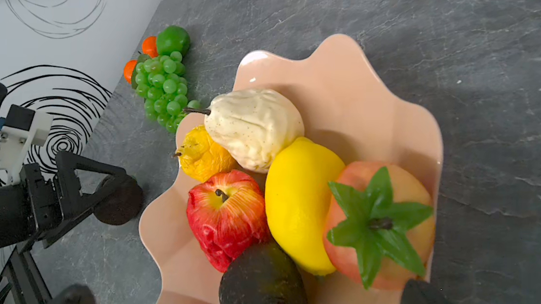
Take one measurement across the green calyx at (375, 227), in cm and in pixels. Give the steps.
Real size ≈ 4.5 cm
Edge pixels: (327, 238), (431, 215)
Size in pixels = √((431 − 327)² + (238 − 215)²) = 107 px
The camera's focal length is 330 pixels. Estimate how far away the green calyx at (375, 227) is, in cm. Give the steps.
Distance = focal length × real size ÷ size in pixels = 330 × 4.5 ÷ 107 = 13.9 cm
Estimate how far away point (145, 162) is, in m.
0.481
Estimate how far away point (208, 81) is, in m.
0.469
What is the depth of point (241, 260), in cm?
21.4
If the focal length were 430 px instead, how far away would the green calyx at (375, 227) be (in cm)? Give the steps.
Distance = focal length × real size ÷ size in pixels = 430 × 4.5 ÷ 107 = 18.1 cm
